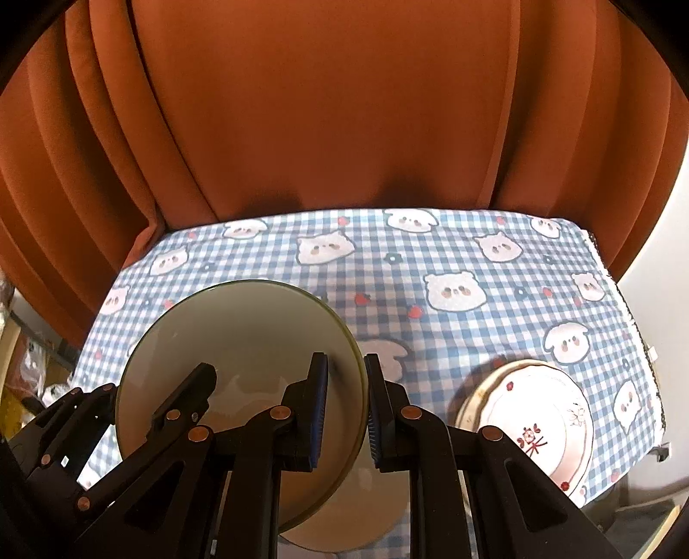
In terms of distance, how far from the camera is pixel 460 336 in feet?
1.126

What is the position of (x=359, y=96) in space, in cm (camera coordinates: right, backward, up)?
(2.7, -33.4, 31.5)

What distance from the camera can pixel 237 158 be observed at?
42.1 centimetres

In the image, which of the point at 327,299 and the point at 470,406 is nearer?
the point at 470,406

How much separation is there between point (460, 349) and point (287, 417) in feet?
1.011

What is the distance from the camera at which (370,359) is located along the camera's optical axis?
0.108 metres

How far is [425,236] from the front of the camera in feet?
1.554

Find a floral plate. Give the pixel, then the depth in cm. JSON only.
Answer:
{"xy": [538, 430], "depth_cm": 22.1}

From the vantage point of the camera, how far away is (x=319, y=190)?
496 mm

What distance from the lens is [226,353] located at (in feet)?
0.469

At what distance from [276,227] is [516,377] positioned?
1.602ft

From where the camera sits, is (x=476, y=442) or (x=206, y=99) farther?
(x=206, y=99)

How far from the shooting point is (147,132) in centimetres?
31.3

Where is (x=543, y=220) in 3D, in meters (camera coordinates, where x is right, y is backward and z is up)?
(0.472, -0.474, 0.177)

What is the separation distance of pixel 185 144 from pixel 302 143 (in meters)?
0.225

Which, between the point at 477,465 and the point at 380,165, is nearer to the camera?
the point at 477,465

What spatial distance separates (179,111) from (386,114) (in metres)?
0.361

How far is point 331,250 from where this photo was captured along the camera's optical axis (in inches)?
18.04
